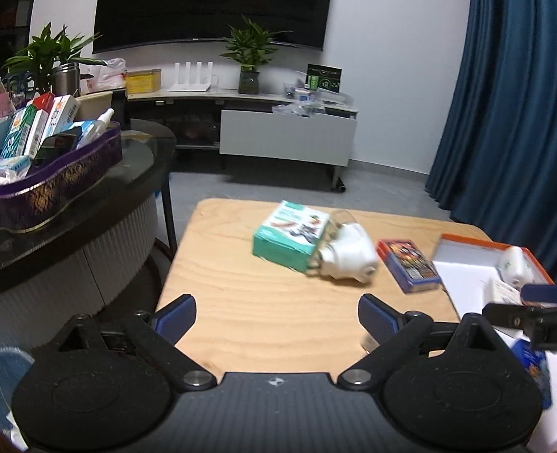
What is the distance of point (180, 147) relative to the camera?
1.305 metres

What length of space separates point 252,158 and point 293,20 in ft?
2.963

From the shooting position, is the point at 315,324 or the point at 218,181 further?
the point at 218,181

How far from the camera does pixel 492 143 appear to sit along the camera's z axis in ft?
3.569

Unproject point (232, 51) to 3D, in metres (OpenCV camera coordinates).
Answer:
(-0.242, -0.928, 1.208)

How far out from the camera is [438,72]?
4.374ft

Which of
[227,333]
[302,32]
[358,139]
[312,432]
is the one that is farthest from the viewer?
[358,139]

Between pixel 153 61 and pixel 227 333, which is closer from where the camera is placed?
pixel 227 333

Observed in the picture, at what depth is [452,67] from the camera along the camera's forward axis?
1292 mm

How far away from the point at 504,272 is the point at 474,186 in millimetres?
1230

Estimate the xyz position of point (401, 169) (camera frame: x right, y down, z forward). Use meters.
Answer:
(0.885, -0.413, 1.777)

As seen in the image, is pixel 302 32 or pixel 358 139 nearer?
pixel 302 32

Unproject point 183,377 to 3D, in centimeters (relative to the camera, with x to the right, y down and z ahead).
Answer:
(-2.4, 3.9, 5.9)

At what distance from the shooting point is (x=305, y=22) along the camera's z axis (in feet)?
3.922

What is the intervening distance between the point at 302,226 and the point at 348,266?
0.276 feet

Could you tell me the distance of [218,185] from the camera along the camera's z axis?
4.423 ft

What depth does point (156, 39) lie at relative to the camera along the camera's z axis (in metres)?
1.193

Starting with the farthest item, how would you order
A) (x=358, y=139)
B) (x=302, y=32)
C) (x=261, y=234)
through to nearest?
(x=358, y=139)
(x=302, y=32)
(x=261, y=234)

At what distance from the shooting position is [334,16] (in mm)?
1212

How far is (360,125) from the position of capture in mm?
1621

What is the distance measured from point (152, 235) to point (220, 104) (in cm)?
88.9

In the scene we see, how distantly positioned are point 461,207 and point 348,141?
2.696ft

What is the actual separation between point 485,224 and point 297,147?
1090 millimetres
